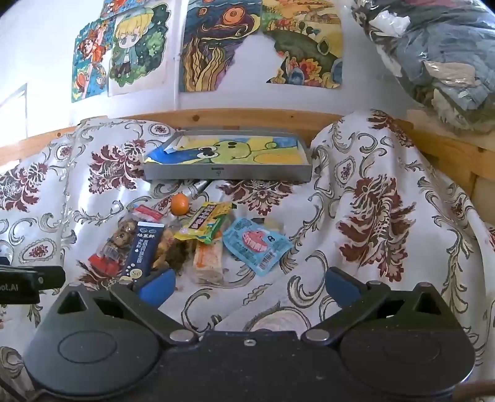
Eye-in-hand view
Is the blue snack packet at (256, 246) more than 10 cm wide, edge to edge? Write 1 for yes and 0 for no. 0
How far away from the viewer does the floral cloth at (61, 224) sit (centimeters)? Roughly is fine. Its depth is about 32 cm.
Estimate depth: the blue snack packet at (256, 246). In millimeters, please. About 306 mm.
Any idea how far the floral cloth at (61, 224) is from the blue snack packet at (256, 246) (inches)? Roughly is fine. About 14 in, straight-line.
